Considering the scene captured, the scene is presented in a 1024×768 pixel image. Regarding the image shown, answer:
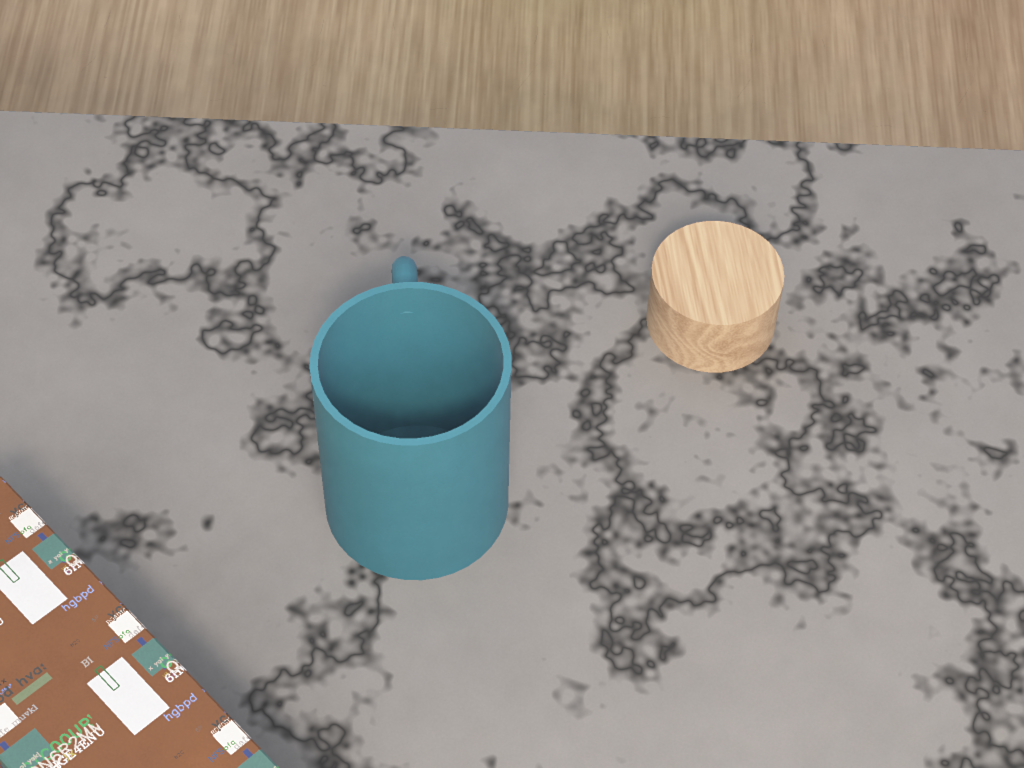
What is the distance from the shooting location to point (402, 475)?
768 millimetres

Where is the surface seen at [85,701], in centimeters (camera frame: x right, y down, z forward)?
(-14.1, 10.5, 69.5)

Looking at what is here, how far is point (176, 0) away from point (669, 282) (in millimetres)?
1240

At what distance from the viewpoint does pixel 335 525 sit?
830mm

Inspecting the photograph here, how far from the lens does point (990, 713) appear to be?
0.800 metres

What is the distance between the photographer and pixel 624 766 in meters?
0.786

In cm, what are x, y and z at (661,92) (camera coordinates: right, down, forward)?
(13.9, -27.0, 194.8)

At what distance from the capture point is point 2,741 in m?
0.686

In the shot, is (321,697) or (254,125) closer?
(321,697)

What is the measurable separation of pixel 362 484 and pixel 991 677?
253mm

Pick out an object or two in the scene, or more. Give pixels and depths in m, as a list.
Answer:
- mug [413, 389]: 0.847 m

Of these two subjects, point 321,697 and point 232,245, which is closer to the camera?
point 321,697

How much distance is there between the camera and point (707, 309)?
34.17 inches

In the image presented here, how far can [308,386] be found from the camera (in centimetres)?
88.4

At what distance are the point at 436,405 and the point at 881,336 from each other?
0.649 feet

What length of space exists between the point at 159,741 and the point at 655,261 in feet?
1.023

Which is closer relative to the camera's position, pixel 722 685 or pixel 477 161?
pixel 722 685

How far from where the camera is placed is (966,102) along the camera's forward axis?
76.60 inches
